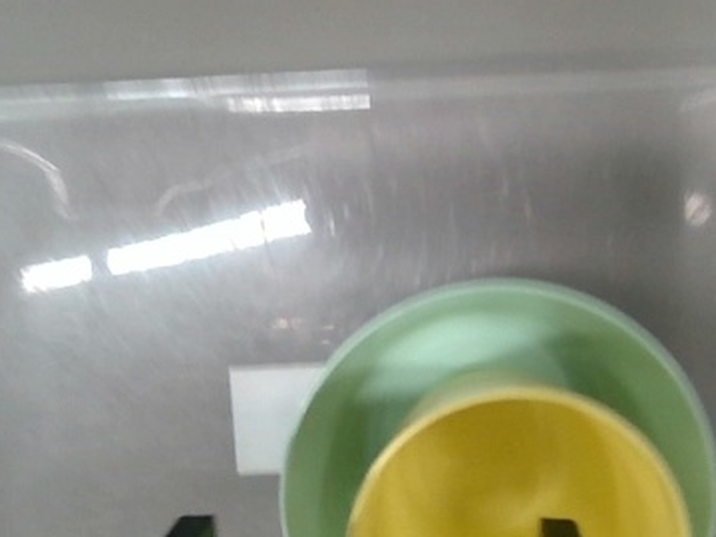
- the sticker at 261,420 distance from lens: 26.1 cm.
- point 637,360 distance from lens: 21.4 cm.
- point 460,227 distance from lens: 25.1 cm.
- point 277,265 distance from lens: 25.7 cm.
- point 480,374 distance from lens: 22.6 cm.
- point 235,54 distance from lens: 22.7 cm.
